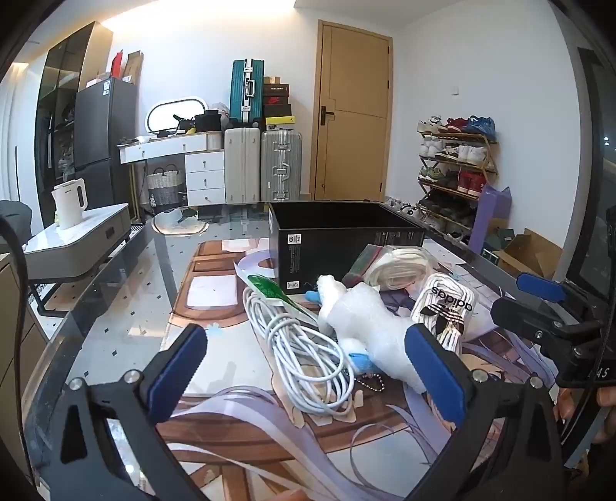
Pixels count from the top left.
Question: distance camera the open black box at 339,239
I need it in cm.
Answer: 24.0 centimeters

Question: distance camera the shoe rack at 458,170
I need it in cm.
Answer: 142.3 centimeters

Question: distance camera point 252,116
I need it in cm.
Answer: 167.5 centimeters

